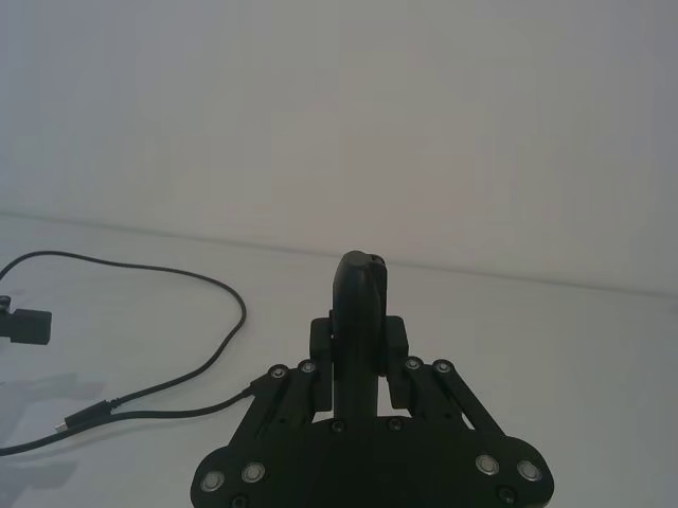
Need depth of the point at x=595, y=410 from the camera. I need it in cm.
29.4 centimetres.
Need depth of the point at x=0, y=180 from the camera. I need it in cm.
68.1 centimetres.
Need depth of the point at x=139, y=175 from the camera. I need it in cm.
61.3 centimetres.
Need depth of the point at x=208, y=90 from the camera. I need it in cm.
52.1 centimetres.
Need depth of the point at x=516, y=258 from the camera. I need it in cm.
52.3 centimetres.
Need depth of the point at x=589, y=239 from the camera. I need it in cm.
49.0 centimetres.
